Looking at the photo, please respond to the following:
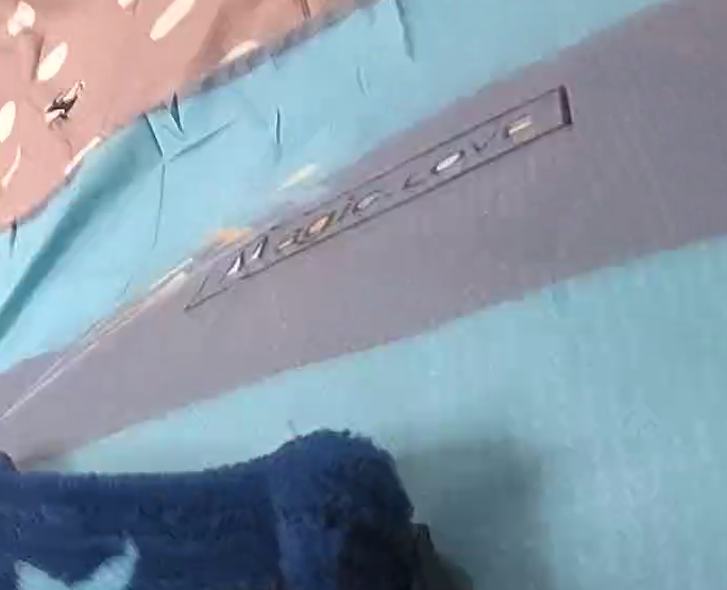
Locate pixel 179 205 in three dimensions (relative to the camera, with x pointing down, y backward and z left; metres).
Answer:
(-0.077, -0.534, 0.153)

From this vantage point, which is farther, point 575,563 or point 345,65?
point 345,65

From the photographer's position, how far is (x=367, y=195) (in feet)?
0.771

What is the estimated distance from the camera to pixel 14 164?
0.853 meters

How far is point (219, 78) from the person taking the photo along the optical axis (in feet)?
1.794

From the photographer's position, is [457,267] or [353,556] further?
[457,267]

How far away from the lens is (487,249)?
0.531ft

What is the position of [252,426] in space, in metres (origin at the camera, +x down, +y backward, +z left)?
(0.034, -0.166, 0.029)

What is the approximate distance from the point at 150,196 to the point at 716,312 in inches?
20.75

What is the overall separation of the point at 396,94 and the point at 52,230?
1.225 ft

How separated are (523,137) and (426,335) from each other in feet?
0.255

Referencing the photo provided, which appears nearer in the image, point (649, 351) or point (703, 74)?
point (649, 351)

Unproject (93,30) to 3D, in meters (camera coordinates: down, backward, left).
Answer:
(-0.375, -0.800, 0.366)

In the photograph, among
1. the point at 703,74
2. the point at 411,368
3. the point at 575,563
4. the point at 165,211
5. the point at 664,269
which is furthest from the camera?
the point at 165,211

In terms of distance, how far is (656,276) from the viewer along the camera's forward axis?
123 millimetres

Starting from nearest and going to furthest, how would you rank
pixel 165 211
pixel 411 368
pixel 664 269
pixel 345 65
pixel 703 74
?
pixel 664 269, pixel 411 368, pixel 703 74, pixel 345 65, pixel 165 211

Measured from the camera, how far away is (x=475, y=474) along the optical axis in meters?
0.119

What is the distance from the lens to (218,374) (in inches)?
7.83

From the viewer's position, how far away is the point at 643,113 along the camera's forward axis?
16.8 cm

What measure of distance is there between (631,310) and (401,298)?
6.4 centimetres

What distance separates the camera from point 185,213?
52.3 centimetres

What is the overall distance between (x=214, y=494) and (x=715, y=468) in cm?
9.7

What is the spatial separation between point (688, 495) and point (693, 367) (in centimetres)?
2.4
